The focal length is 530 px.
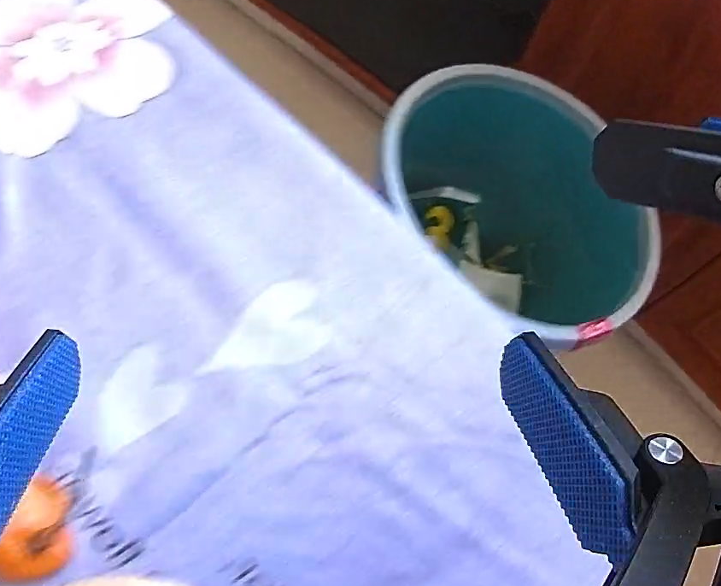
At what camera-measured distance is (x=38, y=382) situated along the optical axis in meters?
0.086

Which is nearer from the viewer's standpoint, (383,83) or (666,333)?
(666,333)

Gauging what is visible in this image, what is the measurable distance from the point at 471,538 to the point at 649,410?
726 mm

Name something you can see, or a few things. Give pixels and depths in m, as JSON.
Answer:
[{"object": "lilac flowered tablecloth", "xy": [174, 195], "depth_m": 0.240}, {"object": "teal bin", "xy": [559, 161], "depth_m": 0.449}]

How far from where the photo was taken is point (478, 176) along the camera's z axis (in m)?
0.502

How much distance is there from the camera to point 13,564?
0.479 feet

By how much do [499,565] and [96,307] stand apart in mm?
208

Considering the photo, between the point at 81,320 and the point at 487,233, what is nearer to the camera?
the point at 81,320

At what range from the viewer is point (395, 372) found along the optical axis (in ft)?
0.748

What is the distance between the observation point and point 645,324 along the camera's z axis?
745mm

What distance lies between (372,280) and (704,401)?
2.623ft

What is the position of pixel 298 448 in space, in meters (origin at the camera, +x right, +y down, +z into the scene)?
(-0.023, 0.064, 0.207)

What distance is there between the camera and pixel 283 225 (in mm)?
246

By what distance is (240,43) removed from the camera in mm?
911

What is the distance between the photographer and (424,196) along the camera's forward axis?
18.92 inches

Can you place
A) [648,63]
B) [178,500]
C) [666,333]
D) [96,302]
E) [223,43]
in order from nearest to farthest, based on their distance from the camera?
[178,500] → [96,302] → [648,63] → [666,333] → [223,43]

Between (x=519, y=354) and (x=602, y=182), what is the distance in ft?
0.154

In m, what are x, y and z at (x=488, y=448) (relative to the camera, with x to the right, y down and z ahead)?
(0.057, 0.070, 0.222)
